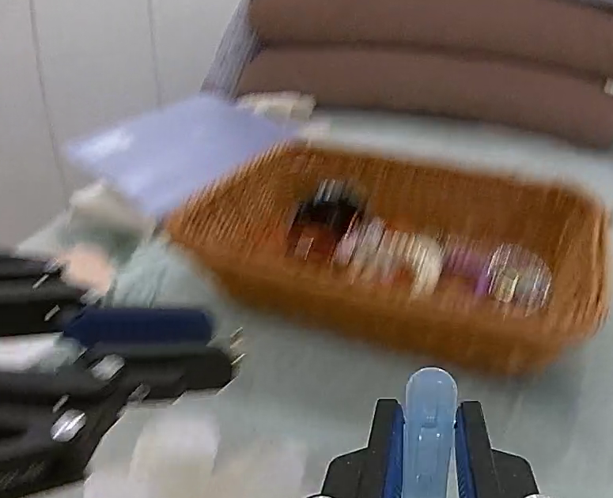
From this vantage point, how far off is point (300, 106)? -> 677 millimetres
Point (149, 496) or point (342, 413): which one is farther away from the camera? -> point (342, 413)
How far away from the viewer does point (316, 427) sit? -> 248 millimetres
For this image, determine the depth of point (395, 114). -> 715 millimetres
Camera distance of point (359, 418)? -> 250 millimetres
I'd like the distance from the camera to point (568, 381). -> 248 millimetres
